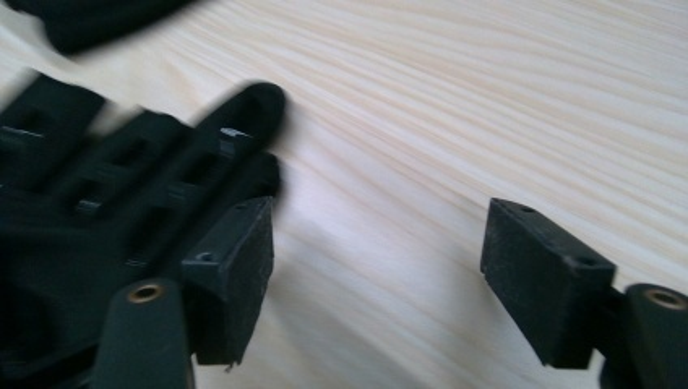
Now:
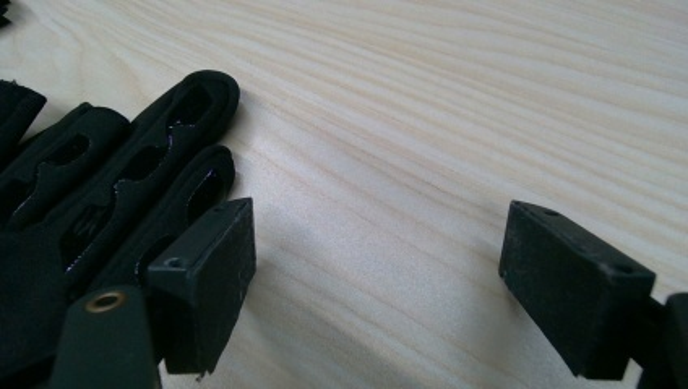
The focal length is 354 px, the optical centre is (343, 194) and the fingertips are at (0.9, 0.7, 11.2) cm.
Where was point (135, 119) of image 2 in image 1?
[197, 127]
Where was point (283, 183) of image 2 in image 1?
[319, 188]
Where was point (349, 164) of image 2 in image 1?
[374, 167]
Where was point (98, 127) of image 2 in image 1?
[156, 131]
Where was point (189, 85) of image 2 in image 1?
[244, 96]
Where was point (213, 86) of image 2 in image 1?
[265, 97]
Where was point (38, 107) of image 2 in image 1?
[96, 107]
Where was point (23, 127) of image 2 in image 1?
[82, 125]
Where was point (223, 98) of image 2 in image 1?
[272, 108]
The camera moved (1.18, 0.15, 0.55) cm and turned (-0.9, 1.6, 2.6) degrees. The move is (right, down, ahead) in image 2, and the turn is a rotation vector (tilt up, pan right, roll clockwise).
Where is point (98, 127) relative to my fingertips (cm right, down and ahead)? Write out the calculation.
Same point in image 1: (156, 131)
Lens distortion: small
Without the rotation = (156, 131) rotated by (0.9, -1.6, -2.6) degrees = (140, 133)
Disparity in x = 140 - 98 = 42 px
Pixels from centre = 140 - 343 = -203 px
Depth = (focal length · move right - pixels from centre · move ahead) / disparity = (354 · 1.18 - (-203) · 0.55) / 42 = (417.72 - (-111.65)) / 42 = 529.37 / 42 = 12.6 cm
Right of the camera = (x - centre x) · depth / focal length = (98 - 343) · 12.6 / 354 = -8.7 cm
Down from the camera = (y - centre y) · depth / focal length = (127 - 194) · 12.6 / 354 = -2.4 cm
Offset = (right, down, depth) - fingertips = (-8.7, -2.4, 12.6) - (0.9, 0.7, 11.2) = (-9.6, -3.1, 1.4) cm
Would the fingertips close on that exact spot? no
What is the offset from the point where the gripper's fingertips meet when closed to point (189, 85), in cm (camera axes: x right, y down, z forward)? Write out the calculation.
Same point in image 1: (244, 96)
Lens distortion: small
Without the rotation = (244, 96) rotated by (0.9, -1.6, -2.6) degrees = (228, 94)
Disparity in x = 228 - 189 = 39 px
Pixels from centre = 228 - 343 = -115 px
Depth = (focal length · move right - pixels from centre · move ahead) / disparity = (354 · 1.18 - (-115) · 0.55) / 39 = (417.72 - (-63.25)) / 39 = 480.97 / 39 = 12.3 cm
Right of the camera = (x - centre x) · depth / focal length = (189 - 343) · 12.3 / 354 = -5.4 cm
Down from the camera = (y - centre y) · depth / focal length = (85 - 194) · 12.3 / 354 = -3.8 cm
Offset = (right, down, depth) - fingertips = (-5.4, -3.8, 12.3) - (0.9, 0.7, 11.2) = (-6.3, -4.5, 1.1) cm
Would the fingertips close on that exact spot? no
